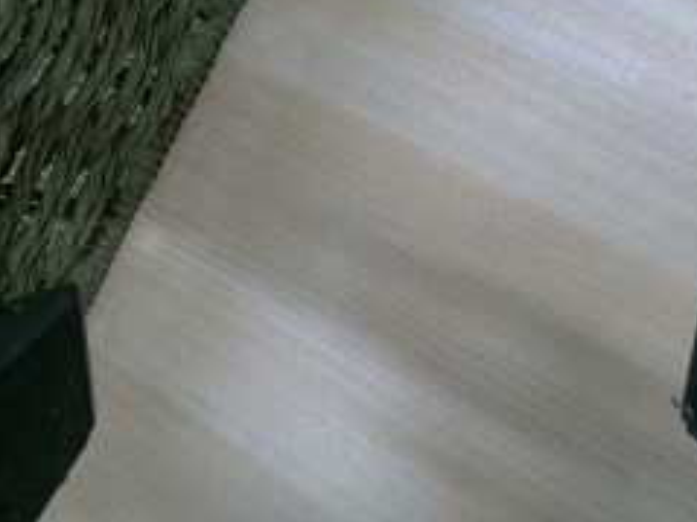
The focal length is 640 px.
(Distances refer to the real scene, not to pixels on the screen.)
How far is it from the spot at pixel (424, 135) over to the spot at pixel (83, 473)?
12.5 centimeters
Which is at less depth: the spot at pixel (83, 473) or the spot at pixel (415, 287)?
The spot at pixel (415, 287)
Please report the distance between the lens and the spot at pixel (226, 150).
15.7 centimeters
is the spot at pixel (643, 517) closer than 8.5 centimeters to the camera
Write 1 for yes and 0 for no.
0
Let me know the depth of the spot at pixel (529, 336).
13.8 centimeters
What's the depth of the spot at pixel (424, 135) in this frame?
14.4 centimeters
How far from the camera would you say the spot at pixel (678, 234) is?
13.0 centimeters
